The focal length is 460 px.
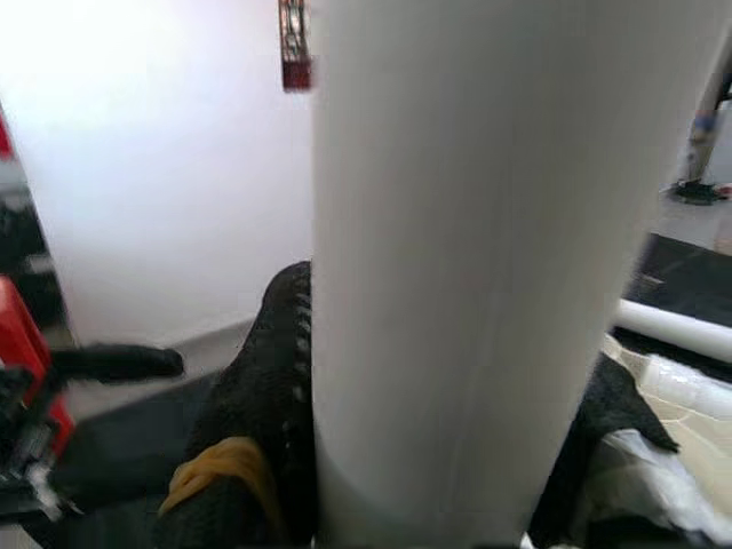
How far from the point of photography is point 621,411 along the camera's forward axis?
0.205ft

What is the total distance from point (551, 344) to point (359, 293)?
0.024 meters

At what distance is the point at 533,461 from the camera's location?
5.8 centimetres

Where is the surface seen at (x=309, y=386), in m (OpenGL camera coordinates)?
(-0.008, -0.016, -0.061)

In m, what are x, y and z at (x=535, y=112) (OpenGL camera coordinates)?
(0.017, 0.015, -0.045)

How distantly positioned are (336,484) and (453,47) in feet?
0.172

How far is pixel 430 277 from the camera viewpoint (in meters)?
0.053

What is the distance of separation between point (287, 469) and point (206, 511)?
0.037 ft

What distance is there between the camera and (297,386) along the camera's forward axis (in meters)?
0.061

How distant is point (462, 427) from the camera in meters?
0.058

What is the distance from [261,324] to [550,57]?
54 millimetres

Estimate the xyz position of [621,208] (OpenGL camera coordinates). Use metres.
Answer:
(0.028, 0.006, -0.050)

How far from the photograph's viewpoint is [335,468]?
5.8cm

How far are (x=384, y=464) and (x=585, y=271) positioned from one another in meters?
0.033

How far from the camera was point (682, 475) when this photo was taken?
6.2 cm

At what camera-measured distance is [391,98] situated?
48 millimetres

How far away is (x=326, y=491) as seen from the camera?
6.1cm
